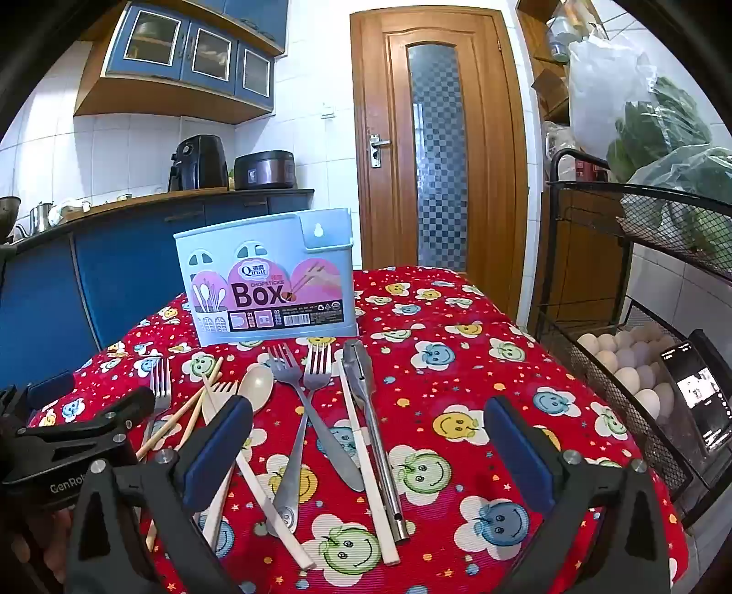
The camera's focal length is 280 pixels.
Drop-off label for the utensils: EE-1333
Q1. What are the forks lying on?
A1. The forks are lying on a red tablecloth with smiley flowers.

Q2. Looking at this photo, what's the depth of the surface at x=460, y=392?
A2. Approximately 19.5 cm.

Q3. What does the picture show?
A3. A kitchen with forks, chopsticks and other utensils beside a light blue box on a red patterned tablecloth, with gripper jaws in the foreground and a rack of eggs and vegetables to the right.

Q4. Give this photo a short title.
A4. Kitchen table with scattered utensils

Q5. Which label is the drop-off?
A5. The drop-off label is EE-1333.

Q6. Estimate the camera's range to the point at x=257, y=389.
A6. It's 21.0 cm away.

